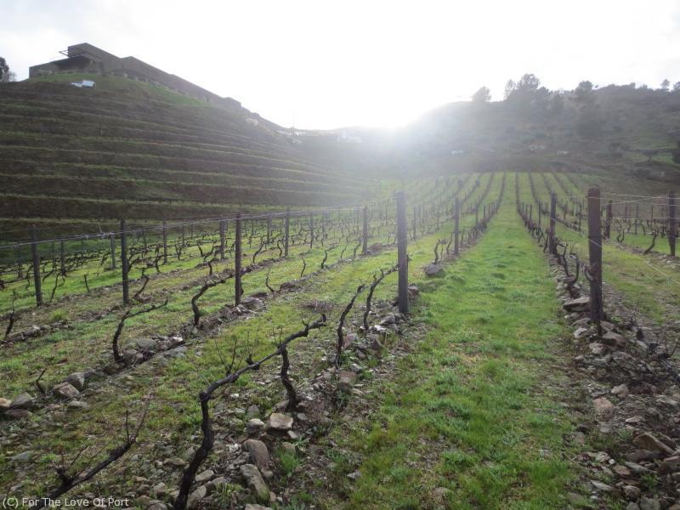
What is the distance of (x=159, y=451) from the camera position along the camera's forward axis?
4.61 meters

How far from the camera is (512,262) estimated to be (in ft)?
55.4

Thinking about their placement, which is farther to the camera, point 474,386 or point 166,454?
point 474,386

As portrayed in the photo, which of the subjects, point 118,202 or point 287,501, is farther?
point 118,202

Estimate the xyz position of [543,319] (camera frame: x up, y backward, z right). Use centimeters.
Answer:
(-160, -936, 507)

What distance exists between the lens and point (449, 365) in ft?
23.2

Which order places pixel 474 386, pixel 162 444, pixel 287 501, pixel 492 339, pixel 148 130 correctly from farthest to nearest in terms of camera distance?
1. pixel 148 130
2. pixel 492 339
3. pixel 474 386
4. pixel 162 444
5. pixel 287 501

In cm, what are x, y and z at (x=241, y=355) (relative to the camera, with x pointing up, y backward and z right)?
(-196, -732, -191)

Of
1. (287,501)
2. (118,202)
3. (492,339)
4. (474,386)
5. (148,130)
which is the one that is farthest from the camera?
(148,130)

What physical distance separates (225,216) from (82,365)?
1593 inches

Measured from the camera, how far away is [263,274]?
16.0 metres

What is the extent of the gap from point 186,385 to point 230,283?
7.85m

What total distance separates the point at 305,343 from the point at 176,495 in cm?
423

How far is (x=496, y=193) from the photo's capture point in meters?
63.0

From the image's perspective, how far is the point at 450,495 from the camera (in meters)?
3.98

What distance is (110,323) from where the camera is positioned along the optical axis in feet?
32.9

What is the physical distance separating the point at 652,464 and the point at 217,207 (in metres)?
50.3

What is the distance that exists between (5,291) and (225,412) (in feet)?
58.5

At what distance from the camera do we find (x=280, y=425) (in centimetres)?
486

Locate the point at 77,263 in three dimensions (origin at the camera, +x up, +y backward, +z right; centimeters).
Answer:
(-51, -2352, -1641)

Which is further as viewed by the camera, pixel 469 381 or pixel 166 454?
pixel 469 381

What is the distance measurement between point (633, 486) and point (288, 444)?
375cm

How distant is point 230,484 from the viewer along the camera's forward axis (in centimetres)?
397
